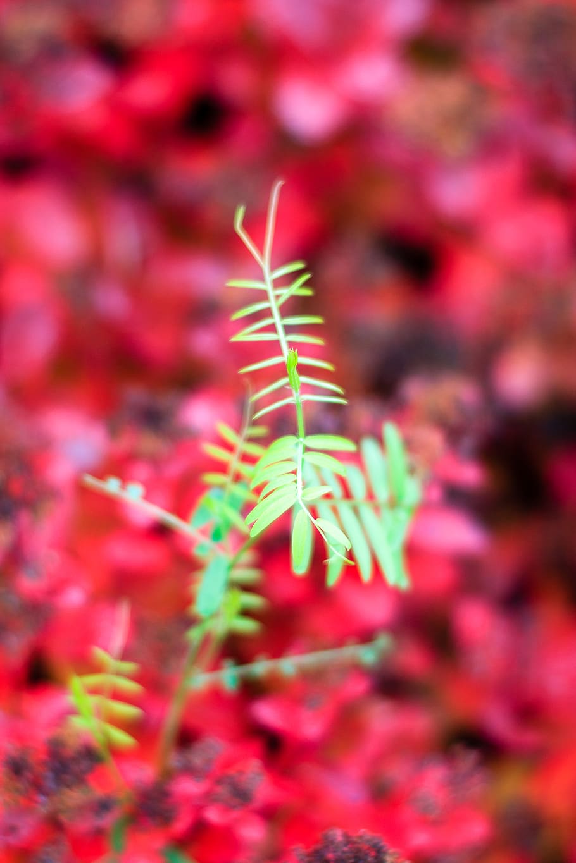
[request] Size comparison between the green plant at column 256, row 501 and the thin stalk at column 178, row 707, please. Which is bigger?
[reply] That's the green plant.
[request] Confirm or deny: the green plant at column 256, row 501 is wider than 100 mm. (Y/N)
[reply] N.
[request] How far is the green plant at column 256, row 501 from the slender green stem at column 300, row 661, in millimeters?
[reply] Best guess: 41 mm.
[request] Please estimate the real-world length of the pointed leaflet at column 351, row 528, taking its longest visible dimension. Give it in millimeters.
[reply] Probably 21 mm.
